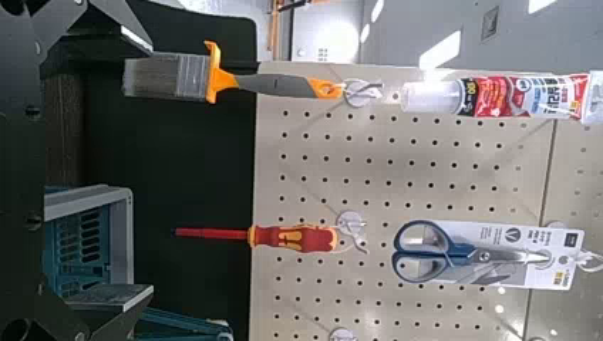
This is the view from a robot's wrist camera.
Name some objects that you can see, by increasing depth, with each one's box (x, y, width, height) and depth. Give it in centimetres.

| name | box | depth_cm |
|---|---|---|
| red sealant tube | [401, 74, 189, 45] | 30.6 |
| blue plastic crate | [43, 205, 68, 93] | 32.0 |
| paint brush | [122, 41, 222, 63] | 32.9 |
| blue scissors | [393, 220, 157, 63] | 33.5 |
| red screwdriver | [174, 224, 164, 29] | 35.2 |
| clear plastic hook | [344, 80, 40, 28] | 40.4 |
| beige pegboard | [528, 122, 75, 219] | 41.5 |
| beige pegboard | [250, 63, 303, 278] | 42.0 |
| clear plastic hook | [337, 210, 31, 44] | 42.4 |

